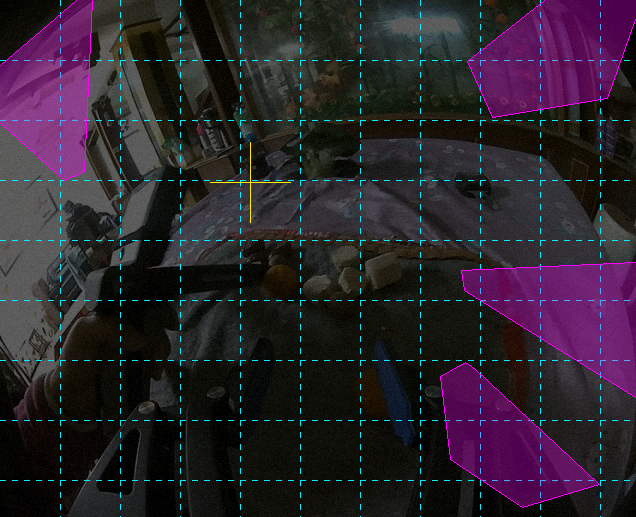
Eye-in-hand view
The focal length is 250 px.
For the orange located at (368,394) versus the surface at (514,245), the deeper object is the surface at (514,245).
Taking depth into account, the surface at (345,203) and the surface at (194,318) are 9.9 inches apart.
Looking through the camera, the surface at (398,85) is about 36.3 inches away.
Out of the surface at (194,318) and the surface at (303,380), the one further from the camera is the surface at (194,318).
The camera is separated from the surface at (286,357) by 7.6 inches.
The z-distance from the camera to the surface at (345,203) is 13.2 inches.
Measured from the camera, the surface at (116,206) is 127.0 inches away.
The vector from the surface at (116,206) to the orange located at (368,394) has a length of 202.9 inches.
